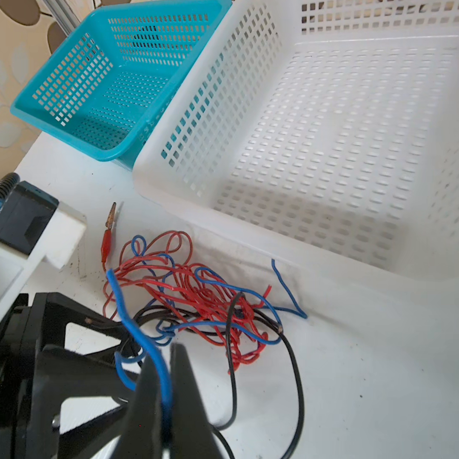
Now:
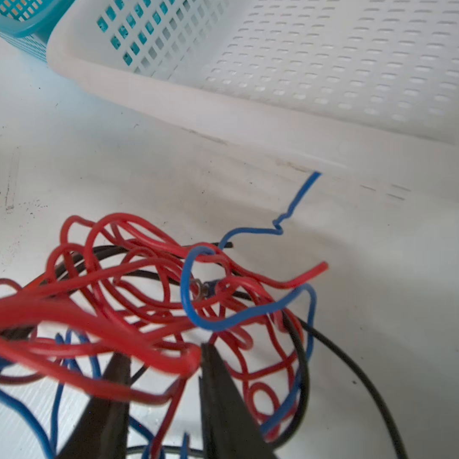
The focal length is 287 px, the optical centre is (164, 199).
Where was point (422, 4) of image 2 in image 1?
[379, 126]
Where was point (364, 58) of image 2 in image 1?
[344, 165]
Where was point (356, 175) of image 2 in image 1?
[339, 281]
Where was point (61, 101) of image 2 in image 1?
[113, 186]
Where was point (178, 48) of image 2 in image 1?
[210, 155]
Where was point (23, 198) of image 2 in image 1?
[93, 267]
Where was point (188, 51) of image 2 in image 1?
[217, 156]
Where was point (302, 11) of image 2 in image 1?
[297, 125]
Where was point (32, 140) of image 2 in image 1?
[93, 219]
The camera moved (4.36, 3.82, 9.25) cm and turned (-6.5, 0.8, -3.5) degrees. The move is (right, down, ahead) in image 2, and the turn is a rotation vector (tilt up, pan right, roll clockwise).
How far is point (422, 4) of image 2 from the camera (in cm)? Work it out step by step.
In image 1: (379, 126)
Lens distortion: small, but non-square pixels can throw off triangulation
Estimated depth ≈ 20.3 cm
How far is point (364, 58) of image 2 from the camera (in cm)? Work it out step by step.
In image 1: (344, 165)
Lens distortion: small, but non-square pixels can throw off triangulation
Estimated depth ≈ 20.4 cm
